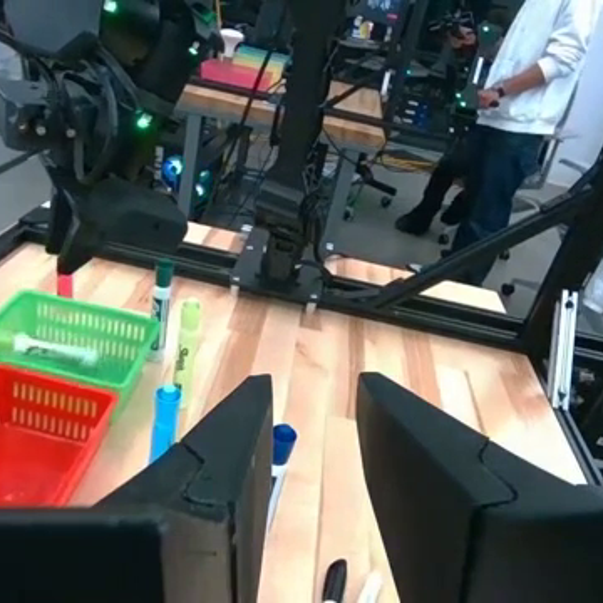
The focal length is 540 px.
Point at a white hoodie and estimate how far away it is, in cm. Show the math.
Location: (546, 41)
Edge pixels: (500, 48), (578, 74)
Apparent size = sqrt((578 - 500)^2 + (74 - 48)^2) = 82 px
True size: about 27.6 cm
Distance from the camera = focal length * true size / apparent size = 540 * 27.6 / 82 = 181.8 cm
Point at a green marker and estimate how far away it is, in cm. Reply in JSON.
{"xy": [190, 309], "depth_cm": 48.4}
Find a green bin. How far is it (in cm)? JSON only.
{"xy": [62, 320], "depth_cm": 57.9}
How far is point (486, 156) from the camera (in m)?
2.110
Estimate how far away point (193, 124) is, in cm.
194.1
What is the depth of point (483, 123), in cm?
204.5
